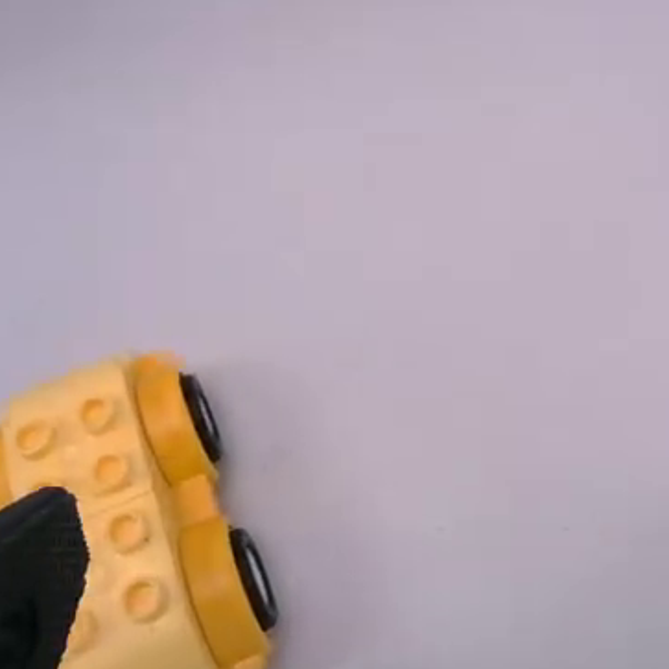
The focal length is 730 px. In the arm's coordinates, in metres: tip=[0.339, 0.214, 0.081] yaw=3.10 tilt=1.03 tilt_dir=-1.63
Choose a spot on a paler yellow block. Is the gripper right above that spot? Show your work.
Paler yellow block: at (177, 610)
Going straight down, the gripper lands at: (420, 630)
Error right in the picture ≈ -0.054 m
Error up in the picture ≈ 0.000 m
Picture right, in the arm's axes = (cos(yaw), sin(yaw)) = (cos(3.10), sin(3.10)) = (-0.999, 0.042)
Picture up, in the arm's axes = (-sin(yaw), cos(yaw)) = (-0.042, -0.999)
Move = error right × picture right + error up × picture up = -0.054 × (-0.999, 0.042) + 0.000 × (-0.042, -0.999) = (0.054, -0.002) m
Goal = tip + move = (0.339, 0.214) + (0.054, -0.002) = (0.393, 0.212) m
Length of the move = √(0.054² + (-0.002)²) = 0.054 m
Lined up (within 0.02 m)? 0.054 ≥ 0.02, so no
